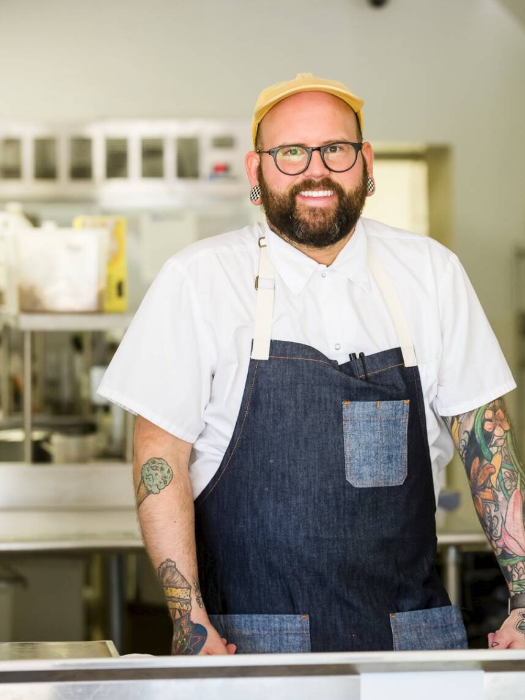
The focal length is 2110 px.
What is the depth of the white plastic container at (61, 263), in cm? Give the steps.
Opposite edges: (16, 268), (104, 268)
True size ≈ 21.0 cm
Size in the image = 104 - 16 = 88 px
Depth = focal length · true size / size in the image = 2110 · 21.0 / 88 = 503.5 cm
